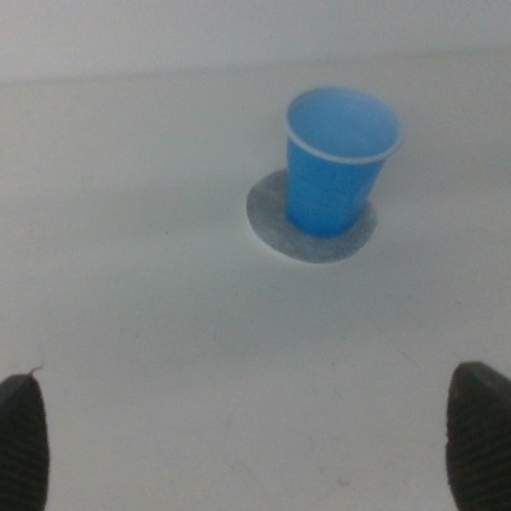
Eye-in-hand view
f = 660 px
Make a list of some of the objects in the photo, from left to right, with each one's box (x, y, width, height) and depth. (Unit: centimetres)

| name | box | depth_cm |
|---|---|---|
| gray round coaster | [246, 170, 131, 94] | 46.4 |
| blue plastic cup | [287, 87, 115, 150] | 42.4 |

